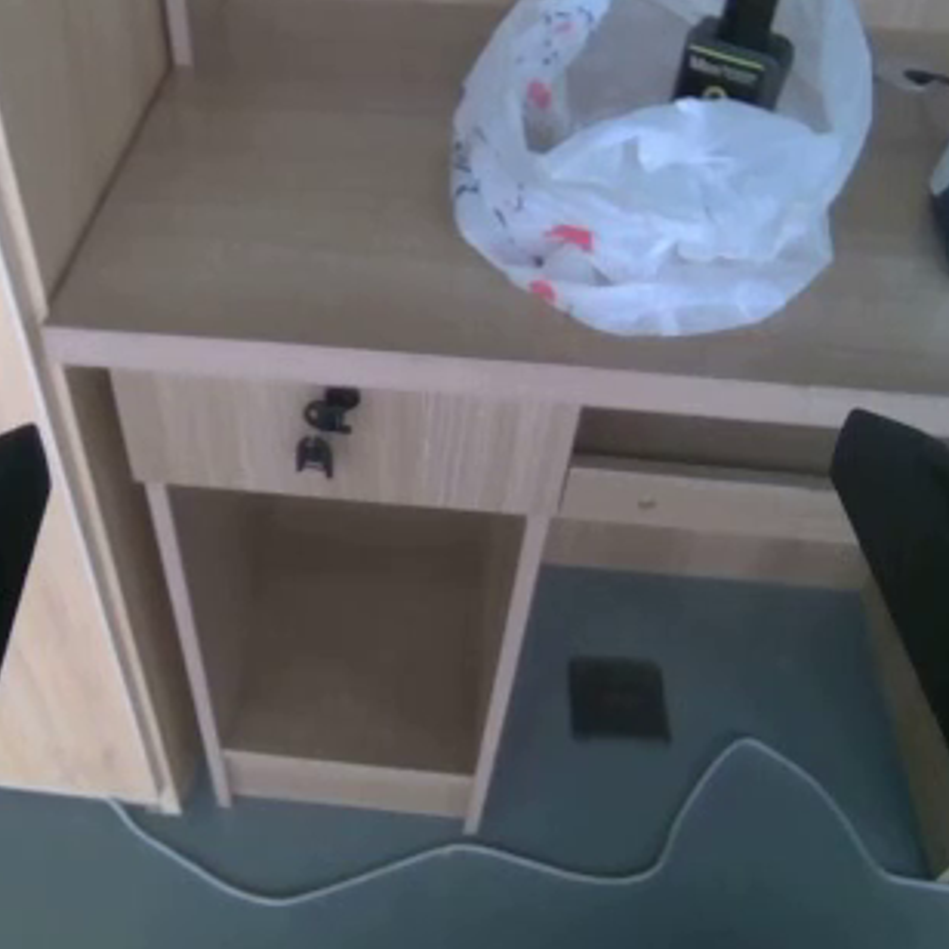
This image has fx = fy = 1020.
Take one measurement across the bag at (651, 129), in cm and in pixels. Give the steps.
True span ≈ 22.3 cm
Edges: (454, 129), (867, 129)
Span in pixels = 867 - 454 = 413 px
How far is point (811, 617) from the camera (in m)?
1.151
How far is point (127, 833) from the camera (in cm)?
98.6
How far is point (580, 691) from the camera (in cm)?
109.1
